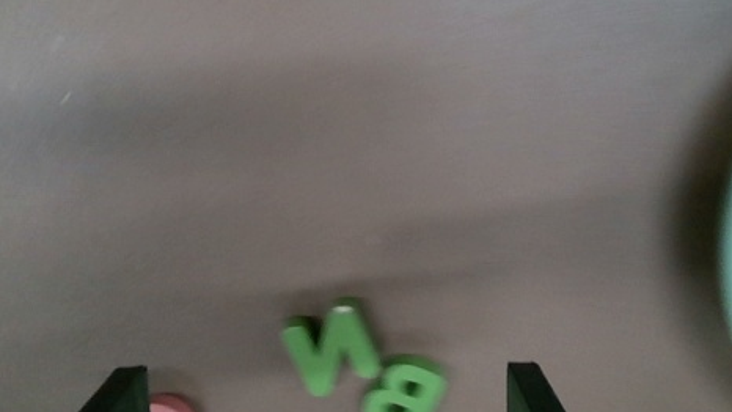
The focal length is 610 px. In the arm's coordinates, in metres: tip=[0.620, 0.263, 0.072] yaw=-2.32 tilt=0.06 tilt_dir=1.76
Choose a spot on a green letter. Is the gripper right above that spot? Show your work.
Green letter: pixel (344, 335)
Spot straight below the gripper: (345, 276)
Error right in the picture ≈ 0.000 m
Error up in the picture ≈ -0.021 m
Picture right, in the arm's axes = (cos(yaw), sin(yaw)) = (cos(-2.32), sin(-2.32)) = (-0.681, -0.732)
Picture up, in the arm's axes = (-sin(yaw), cos(yaw)) = (0.732, -0.681)
Move = error right × picture right + error up × picture up = 0.000 × (-0.681, -0.732) + (-0.021) × (0.732, -0.681) = (-0.015, 0.014) m
New position = tip + move = (0.620, 0.263) + (-0.015, 0.014) = (0.605, 0.277) m
Distance to move = √((-0.015)² + 0.014²) = 0.021 m
Lined up (within 0.02 m)? 0.021 ≥ 0.02, so no
